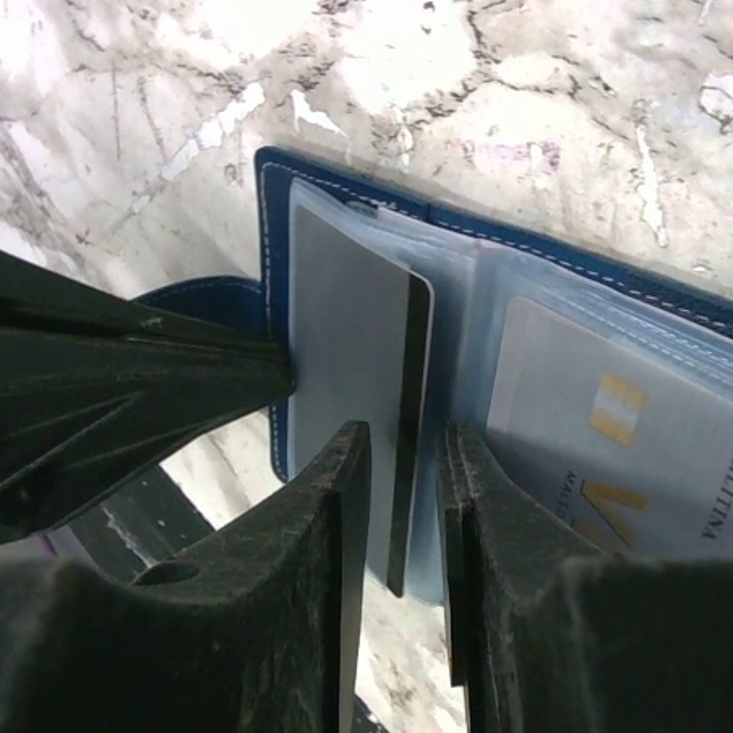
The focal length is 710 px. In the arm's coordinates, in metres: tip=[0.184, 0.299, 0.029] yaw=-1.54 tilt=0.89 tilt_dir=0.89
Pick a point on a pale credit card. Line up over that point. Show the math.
Pale credit card: at (654, 461)
Spot straight below the gripper: (417, 429)
Offset right in the image ~ 0.053 m
Offset up in the image ~ 0.011 m, after correcting for the viewing angle (in raw pixels, the point is below the landing spot)
Image right, in the arm's axes = (cos(yaw), sin(yaw)) = (cos(-1.54), sin(-1.54)) = (0.031, -1.000)
Image up, in the arm's axes = (-sin(yaw), cos(yaw)) = (1.000, 0.031)
Move = offset right * image right + offset up * image up = 0.053 * (0.031, -1.000) + 0.011 * (1.000, 0.031) = (0.013, -0.053) m
Goal = tip + move = (0.184, 0.299) + (0.013, -0.053) = (0.197, 0.246) m
Length of the move = sqrt(0.013**2 + (-0.053)**2) = 0.055 m
Lined up already (within 0.02 m)? 0.055 >= 0.02, so no
